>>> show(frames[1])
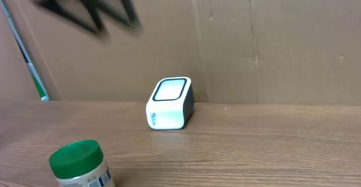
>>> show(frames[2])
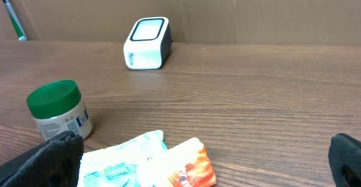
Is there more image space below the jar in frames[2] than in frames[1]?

yes

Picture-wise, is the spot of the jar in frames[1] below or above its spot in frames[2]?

below

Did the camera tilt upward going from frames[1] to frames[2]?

no

